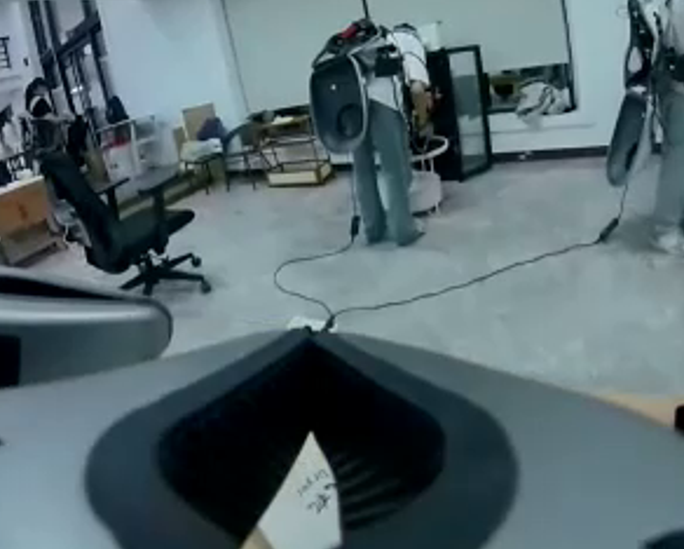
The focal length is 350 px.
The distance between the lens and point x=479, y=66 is 2.3 m.
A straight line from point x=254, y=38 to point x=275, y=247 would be 2.5 m long.
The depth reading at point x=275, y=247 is 2.3 m.
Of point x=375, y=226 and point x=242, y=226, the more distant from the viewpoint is point x=242, y=226.
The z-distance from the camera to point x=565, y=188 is 2.1 m.
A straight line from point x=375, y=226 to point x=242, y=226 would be 1.2 m long.
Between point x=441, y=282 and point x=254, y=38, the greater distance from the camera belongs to point x=254, y=38.
